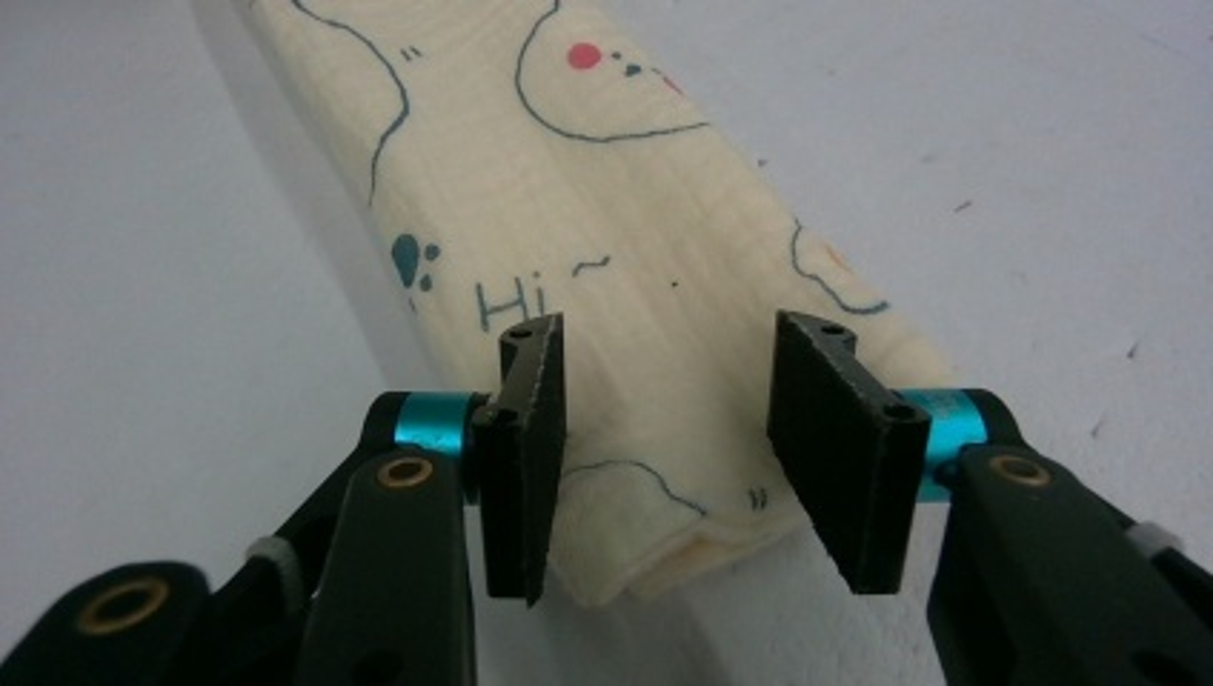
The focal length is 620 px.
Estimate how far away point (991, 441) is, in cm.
7.1
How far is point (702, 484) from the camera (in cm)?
9.2
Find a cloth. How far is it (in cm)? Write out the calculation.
Location: (559, 192)
Endpoints: (420, 322), (730, 149)
Size in pixels = sqrt((730 - 420)^2 + (322 - 149)^2) = 355 px
True size ≈ 7.0 cm
Distance = focal length * true size / size in pixels = 620 * 7.0 / 355 = 12.2 cm
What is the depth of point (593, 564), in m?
0.091
